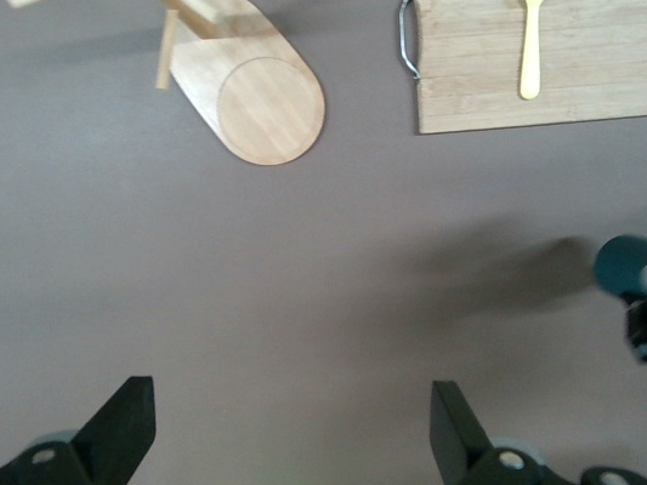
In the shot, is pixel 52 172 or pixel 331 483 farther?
pixel 331 483

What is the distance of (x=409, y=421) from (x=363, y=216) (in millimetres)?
301

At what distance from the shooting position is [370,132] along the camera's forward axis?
58.3cm

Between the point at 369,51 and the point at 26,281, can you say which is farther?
the point at 26,281

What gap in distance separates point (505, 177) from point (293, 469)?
50.1 cm

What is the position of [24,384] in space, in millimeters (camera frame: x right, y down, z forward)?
(-409, 195, 645)

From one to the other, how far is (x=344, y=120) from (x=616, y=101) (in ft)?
1.10

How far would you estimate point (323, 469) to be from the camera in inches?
26.88

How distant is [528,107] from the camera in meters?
0.57

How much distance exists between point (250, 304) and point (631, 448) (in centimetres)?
58.8

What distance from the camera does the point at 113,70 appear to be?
0.56 metres

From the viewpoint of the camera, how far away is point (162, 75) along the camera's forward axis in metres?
0.41

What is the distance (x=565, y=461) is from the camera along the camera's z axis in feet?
2.26

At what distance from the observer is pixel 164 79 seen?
41.3 centimetres

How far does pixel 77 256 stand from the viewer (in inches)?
23.95

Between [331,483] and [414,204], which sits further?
[331,483]

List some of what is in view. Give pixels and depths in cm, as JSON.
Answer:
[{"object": "cup", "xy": [634, 266], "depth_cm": 44.0}]

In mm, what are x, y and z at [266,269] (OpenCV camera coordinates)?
(-75, 35, 617)
